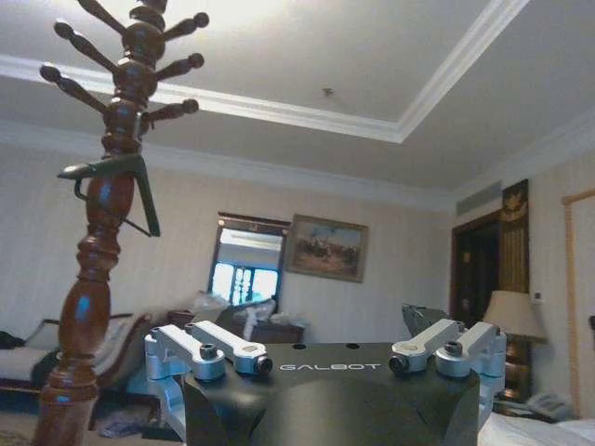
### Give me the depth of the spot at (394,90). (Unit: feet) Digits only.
9

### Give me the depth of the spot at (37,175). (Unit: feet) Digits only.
12

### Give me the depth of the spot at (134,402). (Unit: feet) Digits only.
11

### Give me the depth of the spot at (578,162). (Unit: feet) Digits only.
8

